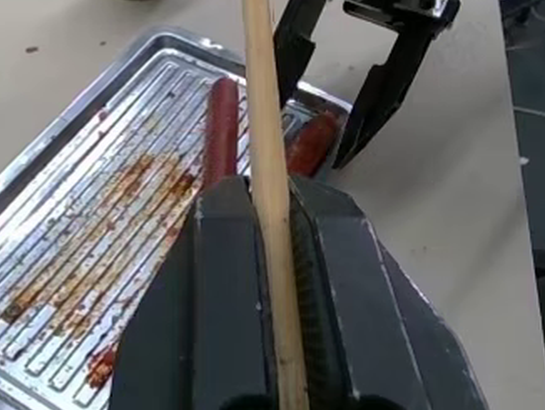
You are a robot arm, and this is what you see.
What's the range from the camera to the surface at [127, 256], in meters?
I'd say 0.303 meters.

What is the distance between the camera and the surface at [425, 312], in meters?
That's 0.070 meters.

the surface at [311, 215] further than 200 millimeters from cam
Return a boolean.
False

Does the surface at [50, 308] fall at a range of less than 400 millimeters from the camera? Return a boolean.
True

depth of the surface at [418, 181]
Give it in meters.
Looks like 0.343 meters.

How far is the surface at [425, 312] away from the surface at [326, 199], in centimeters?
Just about 2.2 centimeters.

